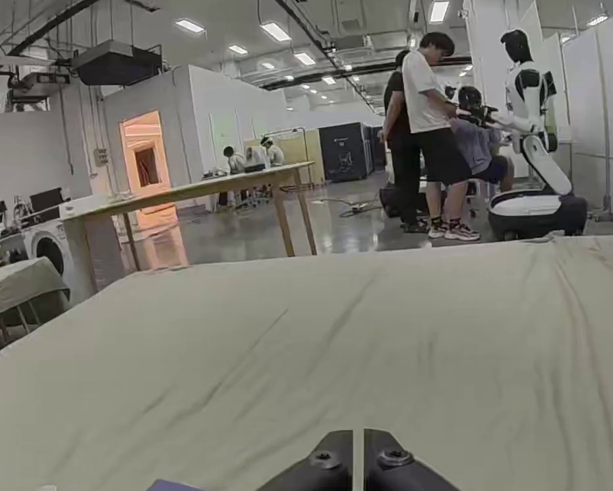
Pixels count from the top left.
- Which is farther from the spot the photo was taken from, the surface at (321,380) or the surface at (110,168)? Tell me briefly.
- The surface at (110,168).
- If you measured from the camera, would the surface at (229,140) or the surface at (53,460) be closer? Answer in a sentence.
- The surface at (53,460) is closer to the camera.
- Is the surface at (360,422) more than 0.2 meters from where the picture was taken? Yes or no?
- Yes.
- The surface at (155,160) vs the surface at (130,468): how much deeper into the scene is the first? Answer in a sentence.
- The surface at (155,160) is farther by 7.217 meters.
